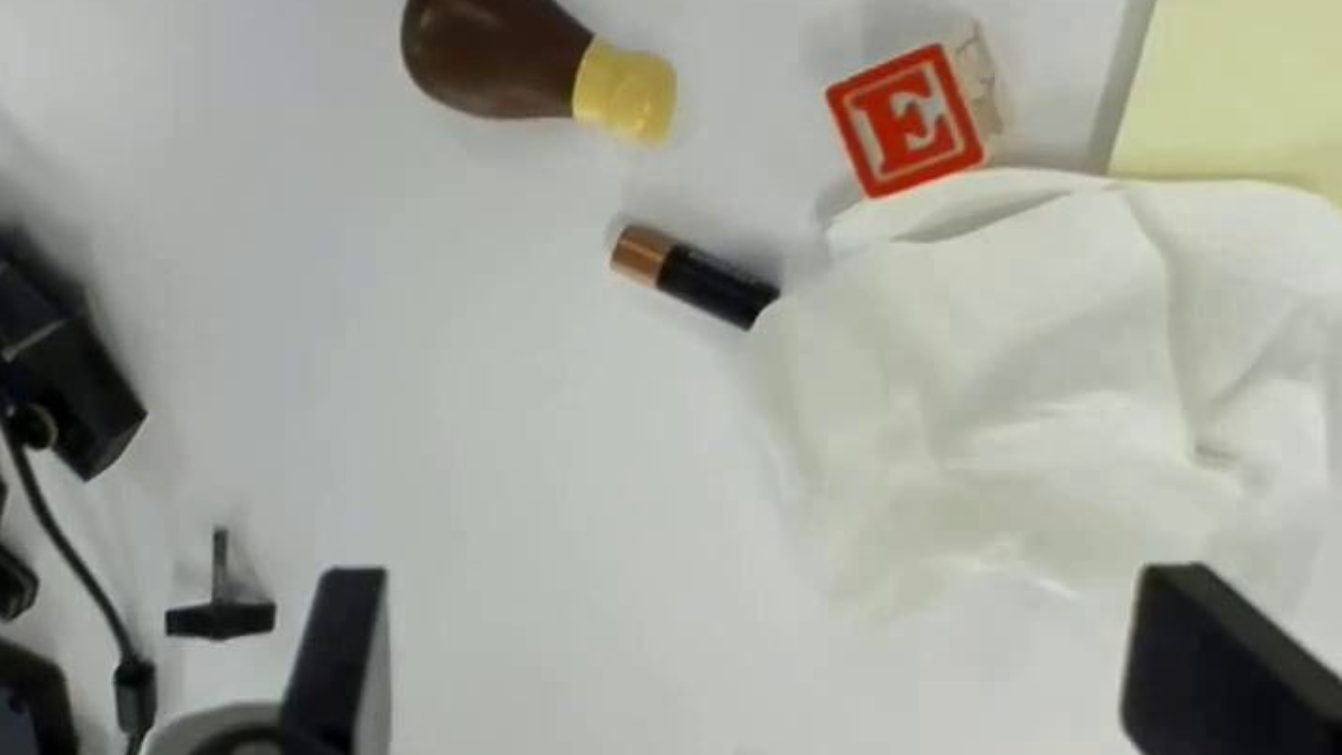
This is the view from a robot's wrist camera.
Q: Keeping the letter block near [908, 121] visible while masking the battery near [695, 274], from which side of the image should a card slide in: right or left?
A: left
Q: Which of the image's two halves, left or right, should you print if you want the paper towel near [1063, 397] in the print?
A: right
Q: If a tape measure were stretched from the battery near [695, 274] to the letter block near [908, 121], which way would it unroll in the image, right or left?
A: right
